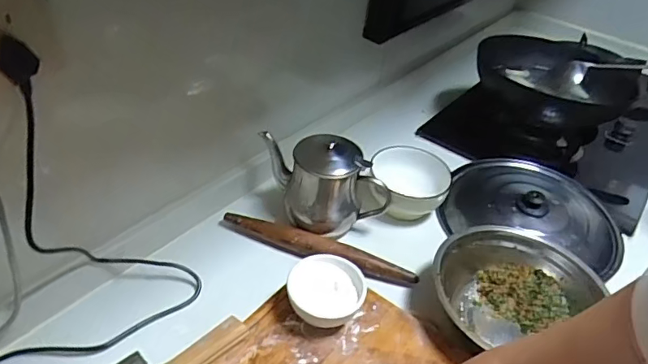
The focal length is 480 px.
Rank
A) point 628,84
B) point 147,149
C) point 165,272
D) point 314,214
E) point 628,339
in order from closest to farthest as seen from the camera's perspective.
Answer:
point 628,339 → point 165,272 → point 314,214 → point 628,84 → point 147,149

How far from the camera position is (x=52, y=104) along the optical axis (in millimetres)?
1061

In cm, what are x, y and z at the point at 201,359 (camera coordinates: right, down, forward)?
(-14.0, 20.4, 55.5)

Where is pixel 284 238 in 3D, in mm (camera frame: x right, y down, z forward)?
(-59, 84, 723)

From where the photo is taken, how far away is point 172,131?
45.66 inches

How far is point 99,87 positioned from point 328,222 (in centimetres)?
66.7

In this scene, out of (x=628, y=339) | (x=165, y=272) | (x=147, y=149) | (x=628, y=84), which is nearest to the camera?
(x=628, y=339)

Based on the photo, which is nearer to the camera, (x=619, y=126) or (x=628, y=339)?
(x=628, y=339)

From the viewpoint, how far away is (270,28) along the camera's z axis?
125.3cm

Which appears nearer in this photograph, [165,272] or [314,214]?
[165,272]

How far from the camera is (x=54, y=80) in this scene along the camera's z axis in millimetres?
1029

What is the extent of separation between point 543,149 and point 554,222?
9.58 inches

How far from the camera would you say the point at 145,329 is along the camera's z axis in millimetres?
604

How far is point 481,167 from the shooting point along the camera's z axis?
904 millimetres

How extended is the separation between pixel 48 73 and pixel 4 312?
641 millimetres

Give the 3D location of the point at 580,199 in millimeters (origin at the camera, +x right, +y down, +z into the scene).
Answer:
(452, 31, 854)

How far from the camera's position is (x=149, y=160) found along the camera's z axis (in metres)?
1.194

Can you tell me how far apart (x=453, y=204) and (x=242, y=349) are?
439 mm

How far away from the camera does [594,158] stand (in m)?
1.058

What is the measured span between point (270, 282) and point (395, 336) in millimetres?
220

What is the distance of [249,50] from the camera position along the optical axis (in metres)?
1.199

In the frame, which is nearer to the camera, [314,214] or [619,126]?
[314,214]

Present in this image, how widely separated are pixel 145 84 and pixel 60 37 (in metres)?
0.188
